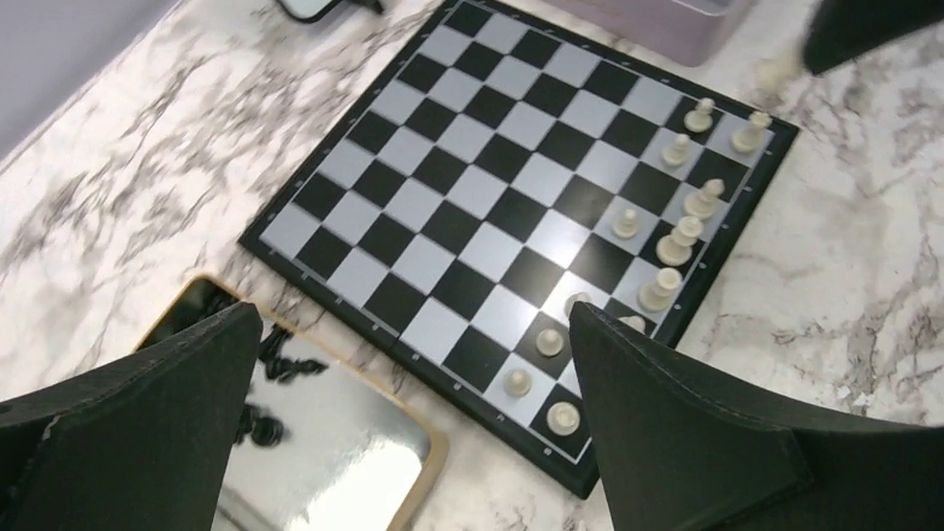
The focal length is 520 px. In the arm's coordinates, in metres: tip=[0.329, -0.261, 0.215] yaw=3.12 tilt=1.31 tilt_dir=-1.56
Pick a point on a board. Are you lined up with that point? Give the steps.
Board: pixel (431, 226)
Where the gripper would land if it went straight down: (468, 405)
Error right in the picture: about -0.021 m
Error up in the picture: about 0.119 m
Picture right, in the arm's axes = (cos(yaw), sin(yaw)) = (cos(3.12), sin(3.12)) = (-1.000, 0.022)
Picture up, in the arm's axes = (-sin(yaw), cos(yaw)) = (-0.022, -1.000)
Move = error right * picture right + error up * picture up = -0.021 * (-1.000, 0.022) + 0.119 * (-0.022, -1.000) = (0.018, -0.119) m
Target = tip + move = (0.329, -0.261) + (0.018, -0.119) = (0.347, -0.380) m
Length of the move = sqrt(0.018^2 + (-0.119)^2) = 0.120 m
Lined up (within 0.02 m)? 0.120 >= 0.02, so no
